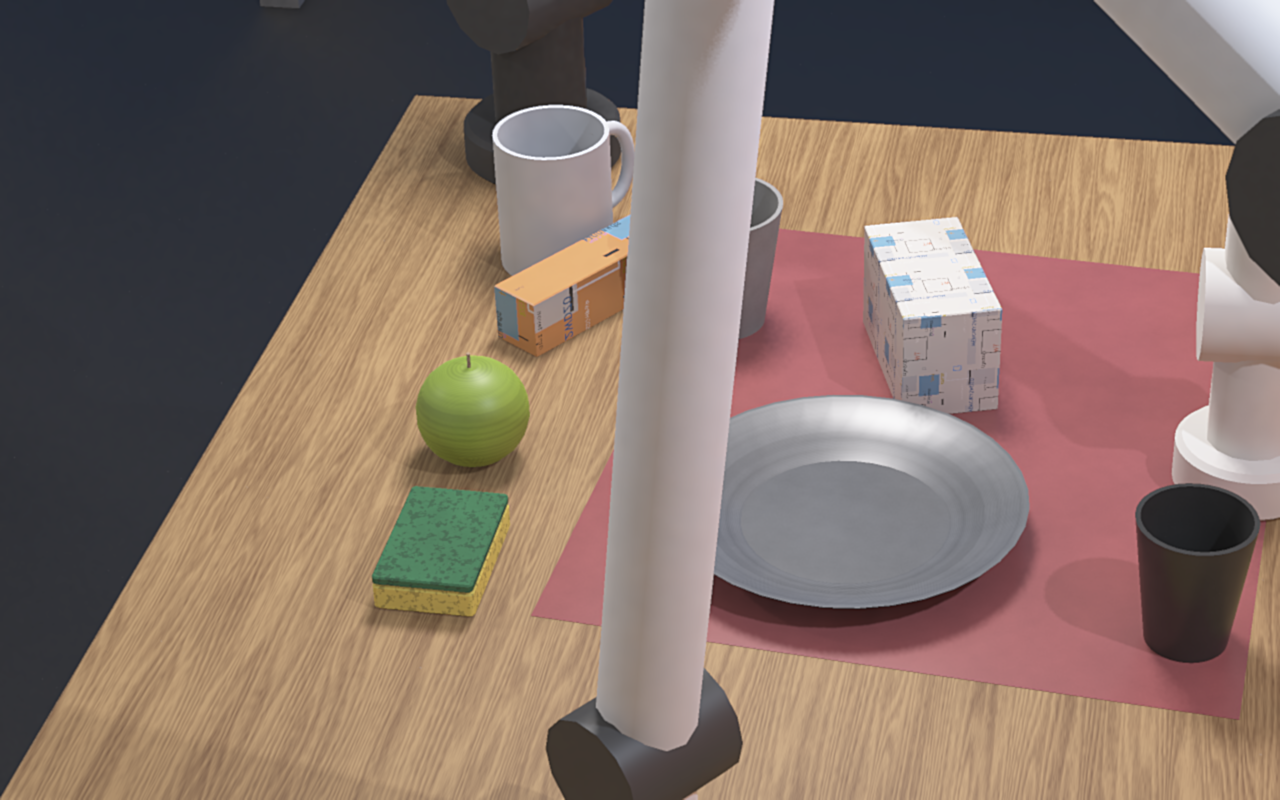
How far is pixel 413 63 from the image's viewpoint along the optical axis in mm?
4016

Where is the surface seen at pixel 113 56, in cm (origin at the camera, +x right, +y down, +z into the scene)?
(-81.3, -53.0, 407.2)

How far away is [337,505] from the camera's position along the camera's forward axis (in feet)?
5.52

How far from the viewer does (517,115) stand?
1.90m

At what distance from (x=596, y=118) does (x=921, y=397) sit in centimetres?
33.7

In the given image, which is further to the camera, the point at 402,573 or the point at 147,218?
the point at 147,218

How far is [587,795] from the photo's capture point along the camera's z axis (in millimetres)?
1312

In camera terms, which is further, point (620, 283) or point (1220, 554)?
point (620, 283)

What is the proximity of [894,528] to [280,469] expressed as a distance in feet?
1.32

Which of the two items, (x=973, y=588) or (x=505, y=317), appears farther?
(x=505, y=317)

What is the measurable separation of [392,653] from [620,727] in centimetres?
30.3

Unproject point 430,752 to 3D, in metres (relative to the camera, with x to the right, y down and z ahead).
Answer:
(-0.118, 0.198, 1.480)

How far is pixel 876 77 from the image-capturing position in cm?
392.4

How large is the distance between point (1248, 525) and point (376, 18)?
283.9 centimetres

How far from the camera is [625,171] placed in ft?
6.39

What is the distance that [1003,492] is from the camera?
1.64 metres

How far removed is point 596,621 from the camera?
1.57m
